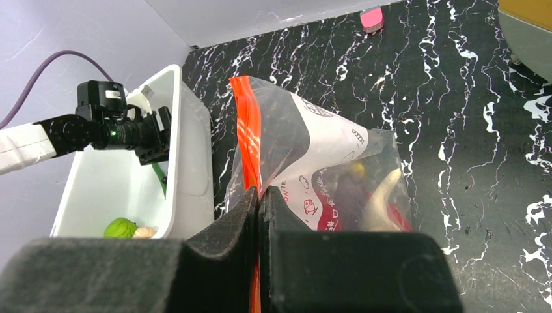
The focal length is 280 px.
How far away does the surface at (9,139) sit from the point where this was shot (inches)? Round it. It's 15 in away.
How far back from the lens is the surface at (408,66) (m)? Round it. Depth: 0.51 m.
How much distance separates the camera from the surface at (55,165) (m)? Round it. Roughly 0.67 m from the viewpoint.
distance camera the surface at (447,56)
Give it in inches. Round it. Roughly 19 in.
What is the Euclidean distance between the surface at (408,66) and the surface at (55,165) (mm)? The distance is about 809 mm.
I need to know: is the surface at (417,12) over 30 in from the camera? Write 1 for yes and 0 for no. 0
